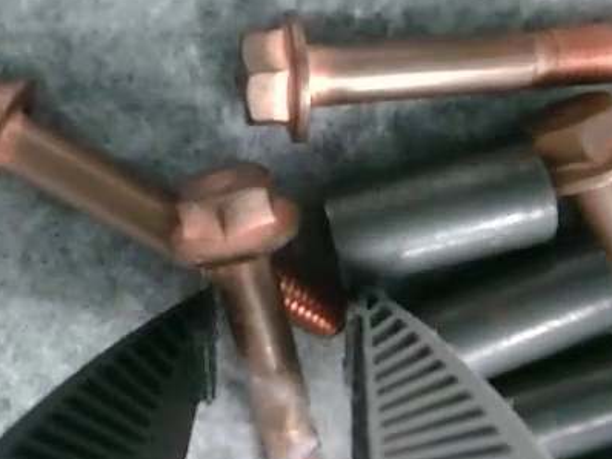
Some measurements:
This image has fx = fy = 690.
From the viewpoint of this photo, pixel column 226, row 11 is 11.0 centimetres away.
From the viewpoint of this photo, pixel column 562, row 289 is 11.2 centimetres away.
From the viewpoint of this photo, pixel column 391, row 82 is 10.6 centimetres away.
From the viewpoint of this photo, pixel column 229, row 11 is 11.0 centimetres away.
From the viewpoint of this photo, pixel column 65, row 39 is 10.8 centimetres away.
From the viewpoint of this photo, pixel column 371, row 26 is 11.3 centimetres away.
